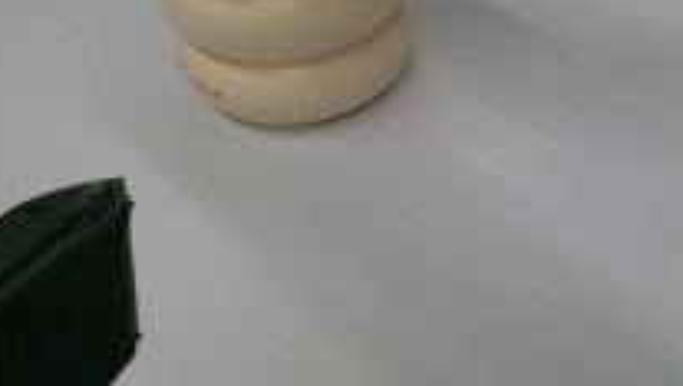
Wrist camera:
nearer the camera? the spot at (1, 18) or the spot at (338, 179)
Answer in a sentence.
When the spot at (1, 18) and the spot at (338, 179) are compared by distance to the camera, the closer is the spot at (338, 179).
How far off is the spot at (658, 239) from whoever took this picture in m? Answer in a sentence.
The spot at (658, 239) has a depth from the camera of 0.243 m.
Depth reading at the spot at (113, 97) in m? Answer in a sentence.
Relative to the camera, the spot at (113, 97) sits at a depth of 0.337 m.
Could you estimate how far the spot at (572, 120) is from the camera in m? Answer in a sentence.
In camera coordinates, the spot at (572, 120) has a depth of 0.289 m.
